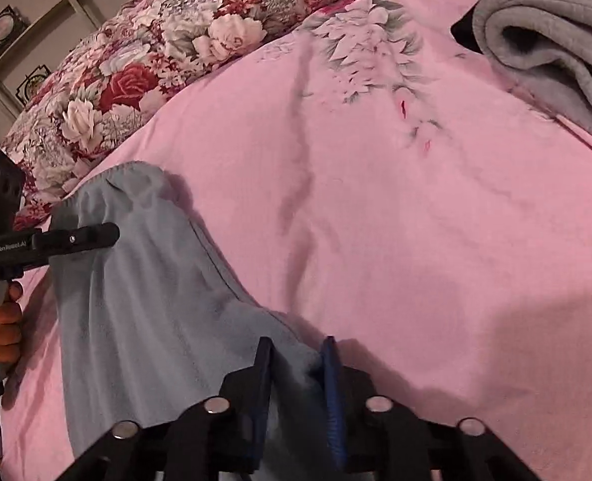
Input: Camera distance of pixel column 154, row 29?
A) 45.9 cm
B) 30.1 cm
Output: B
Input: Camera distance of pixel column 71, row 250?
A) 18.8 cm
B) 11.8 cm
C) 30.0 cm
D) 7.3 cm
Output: A
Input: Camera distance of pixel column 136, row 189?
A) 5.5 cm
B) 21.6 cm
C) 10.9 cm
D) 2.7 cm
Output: B
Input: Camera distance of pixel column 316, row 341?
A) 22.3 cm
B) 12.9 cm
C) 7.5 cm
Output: B
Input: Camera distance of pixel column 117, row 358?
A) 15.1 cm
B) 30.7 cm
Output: A
